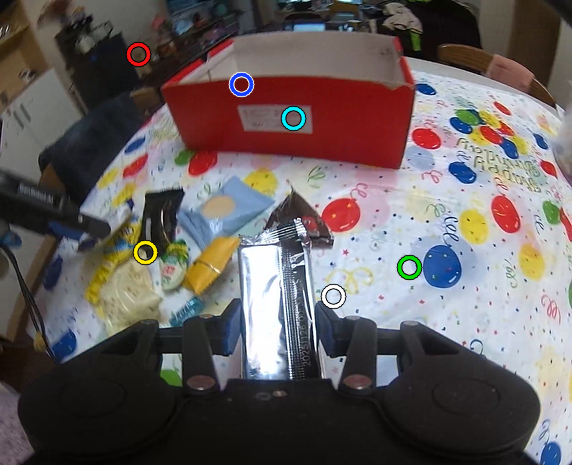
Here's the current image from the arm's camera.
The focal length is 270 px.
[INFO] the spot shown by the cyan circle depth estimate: 26 centimeters
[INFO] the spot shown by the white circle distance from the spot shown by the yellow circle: 18 centimeters
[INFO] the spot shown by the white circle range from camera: 21 centimeters
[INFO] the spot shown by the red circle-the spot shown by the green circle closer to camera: the spot shown by the green circle
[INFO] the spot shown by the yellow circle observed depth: 24 centimeters
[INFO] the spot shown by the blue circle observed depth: 23 centimeters
